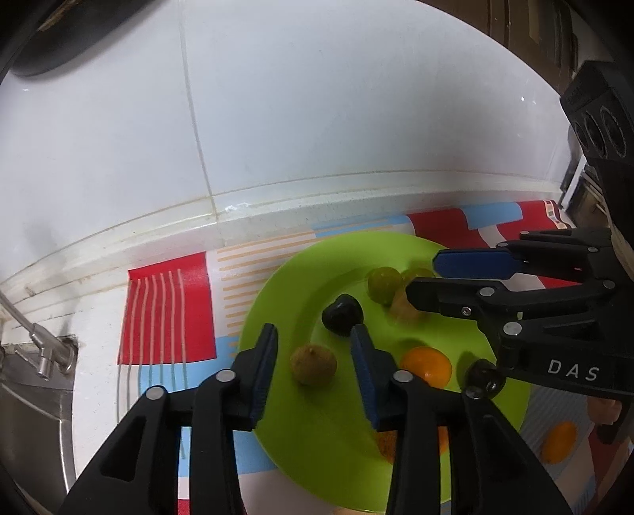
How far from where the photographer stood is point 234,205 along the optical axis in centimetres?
20.3

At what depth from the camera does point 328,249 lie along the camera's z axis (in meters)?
0.202

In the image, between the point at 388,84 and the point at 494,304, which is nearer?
the point at 494,304

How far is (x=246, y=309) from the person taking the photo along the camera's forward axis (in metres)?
0.184

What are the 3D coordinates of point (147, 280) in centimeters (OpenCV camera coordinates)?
(-15.2, 1.0, 18.5)

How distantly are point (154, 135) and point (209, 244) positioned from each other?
109 millimetres

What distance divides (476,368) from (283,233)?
191 millimetres

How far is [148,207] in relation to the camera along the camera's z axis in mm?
174

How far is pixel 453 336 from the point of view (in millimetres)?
161

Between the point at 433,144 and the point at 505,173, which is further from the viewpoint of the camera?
the point at 505,173

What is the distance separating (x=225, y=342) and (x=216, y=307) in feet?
0.107

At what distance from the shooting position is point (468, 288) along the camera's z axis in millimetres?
94

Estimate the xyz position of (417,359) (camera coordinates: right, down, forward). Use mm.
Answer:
(61, 53, 126)

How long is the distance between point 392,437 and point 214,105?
0.235m

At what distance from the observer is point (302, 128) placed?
171mm

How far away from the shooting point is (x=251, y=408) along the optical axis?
0.067 meters

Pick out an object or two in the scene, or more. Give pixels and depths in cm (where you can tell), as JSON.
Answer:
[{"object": "orange fruit", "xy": [558, 441]}, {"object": "green plate", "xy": [300, 284], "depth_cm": 18.2}, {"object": "white tiled wall", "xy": [317, 119], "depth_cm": 16.7}, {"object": "brown longan", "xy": [312, 363], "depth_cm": 12.9}]

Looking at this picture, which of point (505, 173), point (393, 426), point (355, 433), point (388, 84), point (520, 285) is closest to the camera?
point (393, 426)
